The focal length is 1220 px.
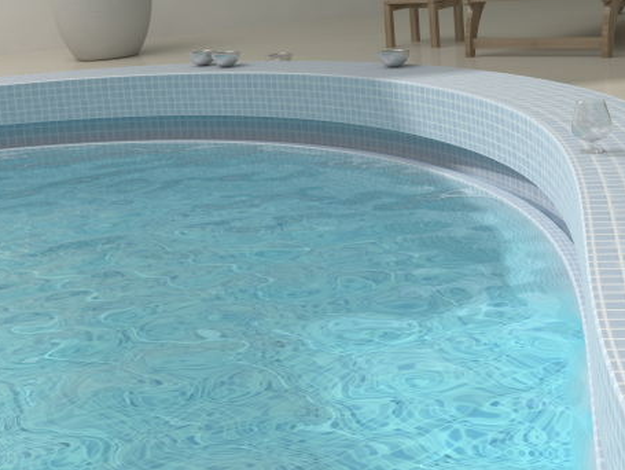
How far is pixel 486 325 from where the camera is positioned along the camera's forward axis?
3.07m

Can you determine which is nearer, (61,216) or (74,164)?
(61,216)

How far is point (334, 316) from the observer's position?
3.19m

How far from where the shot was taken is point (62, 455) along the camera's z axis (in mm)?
2469

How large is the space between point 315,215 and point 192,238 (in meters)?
0.46

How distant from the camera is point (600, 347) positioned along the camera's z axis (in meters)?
1.96

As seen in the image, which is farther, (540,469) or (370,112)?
(370,112)

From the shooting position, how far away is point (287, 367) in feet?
9.40

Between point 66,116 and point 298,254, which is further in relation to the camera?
point 66,116

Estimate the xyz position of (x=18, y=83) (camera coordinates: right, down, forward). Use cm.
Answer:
(-145, -75, 588)

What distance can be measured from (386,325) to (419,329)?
0.29 ft

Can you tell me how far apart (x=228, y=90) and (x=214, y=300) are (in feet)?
7.81

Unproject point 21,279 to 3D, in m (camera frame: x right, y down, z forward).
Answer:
(-0.90, 0.14, 3.72)

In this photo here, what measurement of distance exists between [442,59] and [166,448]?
3.86 metres

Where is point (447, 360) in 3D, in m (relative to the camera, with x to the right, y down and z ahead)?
(0.30, 0.28, 2.85)

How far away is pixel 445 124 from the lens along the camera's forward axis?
4607 millimetres

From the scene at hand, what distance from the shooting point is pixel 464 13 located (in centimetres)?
827

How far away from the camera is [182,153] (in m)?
5.55

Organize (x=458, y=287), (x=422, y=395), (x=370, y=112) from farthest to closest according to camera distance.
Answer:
(x=370, y=112) > (x=458, y=287) > (x=422, y=395)

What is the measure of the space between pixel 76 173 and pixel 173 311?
210cm

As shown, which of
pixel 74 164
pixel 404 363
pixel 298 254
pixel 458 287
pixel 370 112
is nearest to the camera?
pixel 404 363

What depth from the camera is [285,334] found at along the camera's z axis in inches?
121

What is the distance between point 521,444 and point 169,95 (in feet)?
12.0
